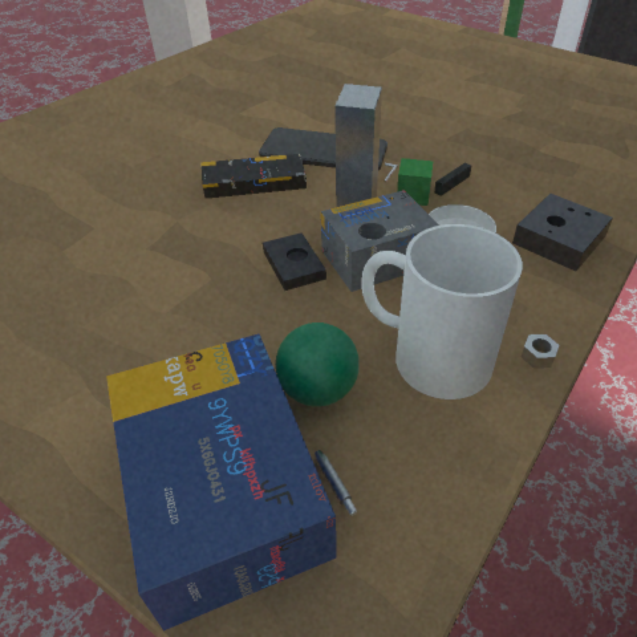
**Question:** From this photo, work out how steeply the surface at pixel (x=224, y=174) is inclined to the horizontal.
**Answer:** 1°

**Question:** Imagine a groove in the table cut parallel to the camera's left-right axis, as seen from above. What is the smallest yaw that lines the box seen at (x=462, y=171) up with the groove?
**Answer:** 46°

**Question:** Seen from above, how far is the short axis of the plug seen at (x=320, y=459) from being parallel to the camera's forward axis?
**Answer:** 63°

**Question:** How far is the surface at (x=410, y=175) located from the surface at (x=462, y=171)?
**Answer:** 82 millimeters

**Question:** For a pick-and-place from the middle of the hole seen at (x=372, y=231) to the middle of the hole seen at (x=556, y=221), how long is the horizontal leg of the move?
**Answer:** 198 millimeters

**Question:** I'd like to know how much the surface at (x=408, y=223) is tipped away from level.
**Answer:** 0°

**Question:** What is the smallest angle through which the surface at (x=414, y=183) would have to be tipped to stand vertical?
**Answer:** 1°

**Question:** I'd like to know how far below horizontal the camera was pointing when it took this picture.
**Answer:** 45°

